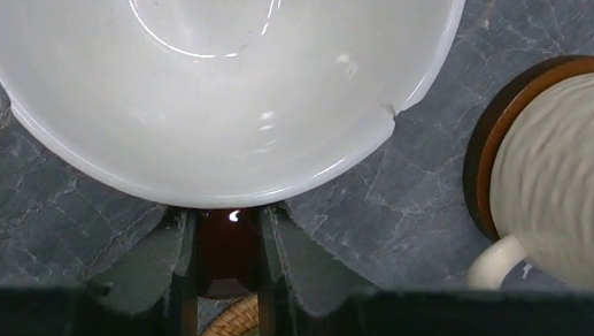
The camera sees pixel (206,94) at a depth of 15 centimeters.
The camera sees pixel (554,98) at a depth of 24 centimeters.
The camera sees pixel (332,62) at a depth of 14 centimeters.
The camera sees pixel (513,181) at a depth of 24 centimeters.
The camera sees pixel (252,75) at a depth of 15 centimeters.
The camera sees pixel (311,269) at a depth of 8 centimeters.
